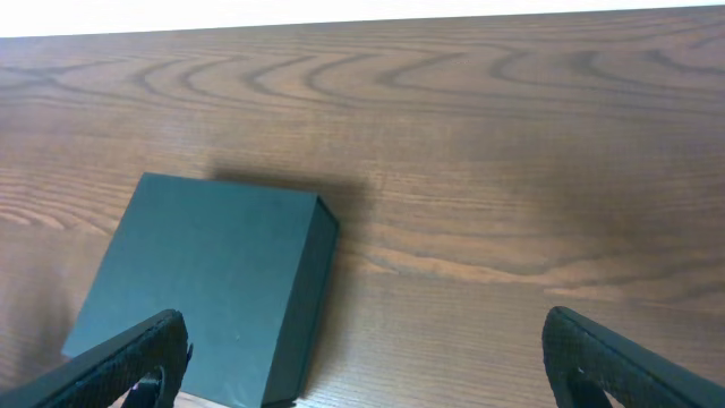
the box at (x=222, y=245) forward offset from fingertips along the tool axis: 8.4 inches
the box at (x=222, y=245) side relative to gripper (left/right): left
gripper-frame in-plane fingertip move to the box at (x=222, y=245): left: 4.9 inches, down: 4.0 inches
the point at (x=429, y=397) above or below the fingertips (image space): below
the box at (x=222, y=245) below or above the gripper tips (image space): above
